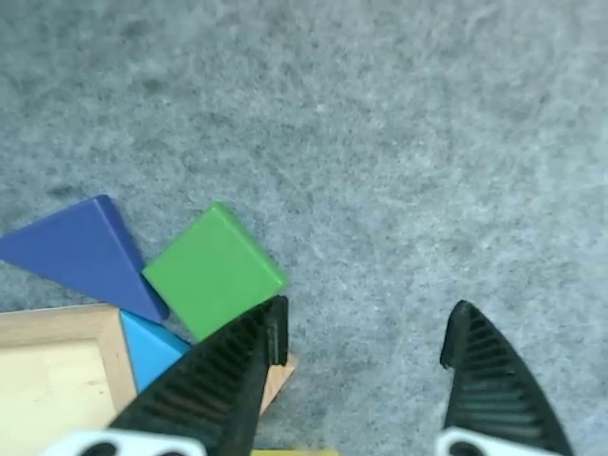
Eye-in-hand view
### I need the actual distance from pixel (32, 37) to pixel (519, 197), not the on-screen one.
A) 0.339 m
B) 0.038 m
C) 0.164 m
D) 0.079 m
C

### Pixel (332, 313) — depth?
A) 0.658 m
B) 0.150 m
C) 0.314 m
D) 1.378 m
B

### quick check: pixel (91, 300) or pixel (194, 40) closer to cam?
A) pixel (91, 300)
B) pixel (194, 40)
B

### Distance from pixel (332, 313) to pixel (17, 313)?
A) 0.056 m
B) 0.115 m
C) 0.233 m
B

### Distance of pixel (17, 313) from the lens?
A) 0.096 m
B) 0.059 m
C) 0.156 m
C

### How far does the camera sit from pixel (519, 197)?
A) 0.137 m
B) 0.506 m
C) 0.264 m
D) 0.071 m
A

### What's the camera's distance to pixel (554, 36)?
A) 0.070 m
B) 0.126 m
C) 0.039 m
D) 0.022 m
B

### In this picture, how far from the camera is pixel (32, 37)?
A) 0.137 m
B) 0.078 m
A

